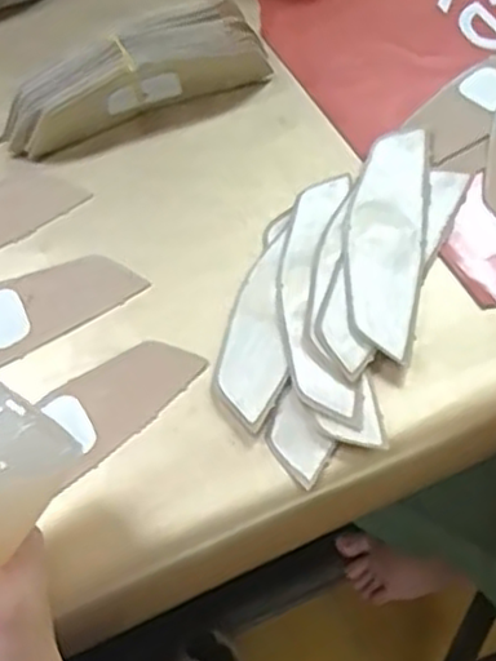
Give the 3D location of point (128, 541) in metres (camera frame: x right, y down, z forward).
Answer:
(-0.068, 0.120, 0.479)

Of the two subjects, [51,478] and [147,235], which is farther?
[147,235]

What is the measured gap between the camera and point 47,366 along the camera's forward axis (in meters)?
0.52

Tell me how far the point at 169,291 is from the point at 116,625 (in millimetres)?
206

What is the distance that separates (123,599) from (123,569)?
0.059 feet

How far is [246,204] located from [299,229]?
4.0 centimetres

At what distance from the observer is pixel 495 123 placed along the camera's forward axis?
1.962 ft

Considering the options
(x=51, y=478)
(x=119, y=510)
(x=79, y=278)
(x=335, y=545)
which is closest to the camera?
(x=51, y=478)

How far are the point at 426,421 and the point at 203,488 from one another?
5.50 inches

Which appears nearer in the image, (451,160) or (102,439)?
(102,439)

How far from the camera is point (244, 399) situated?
0.51 m

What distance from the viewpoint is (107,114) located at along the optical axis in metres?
0.57

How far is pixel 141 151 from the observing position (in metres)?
0.58

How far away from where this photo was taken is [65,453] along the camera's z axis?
406 mm

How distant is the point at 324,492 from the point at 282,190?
20.1 cm

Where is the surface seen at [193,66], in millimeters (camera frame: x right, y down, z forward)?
(-38, -178, 576)

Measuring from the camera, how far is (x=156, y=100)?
0.58 meters

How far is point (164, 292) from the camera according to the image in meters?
0.54

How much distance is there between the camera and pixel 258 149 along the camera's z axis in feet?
1.91

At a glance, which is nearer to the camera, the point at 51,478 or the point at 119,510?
the point at 51,478

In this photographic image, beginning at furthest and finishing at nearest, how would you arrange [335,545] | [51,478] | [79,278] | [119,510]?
1. [335,545]
2. [79,278]
3. [119,510]
4. [51,478]

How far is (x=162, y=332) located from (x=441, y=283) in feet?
0.59

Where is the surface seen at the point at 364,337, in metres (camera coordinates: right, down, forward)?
(0.070, 0.004, 0.518)
